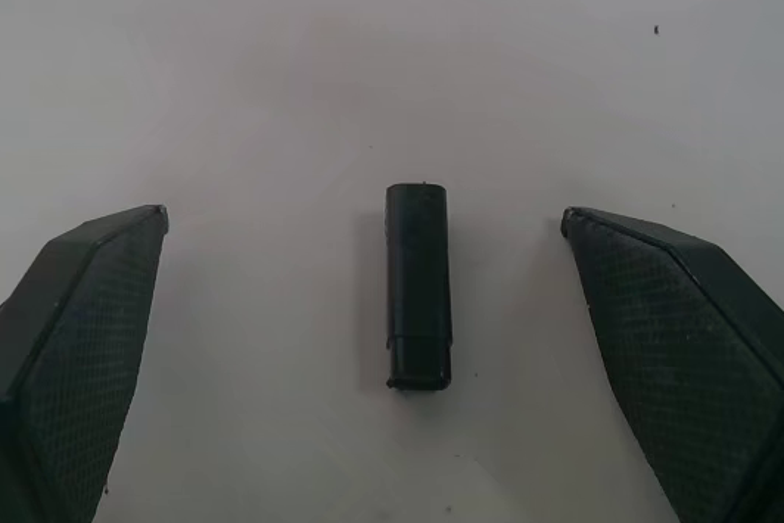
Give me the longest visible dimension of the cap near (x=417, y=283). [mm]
Roughly 34 millimetres

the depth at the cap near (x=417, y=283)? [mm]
Roughly 93 millimetres

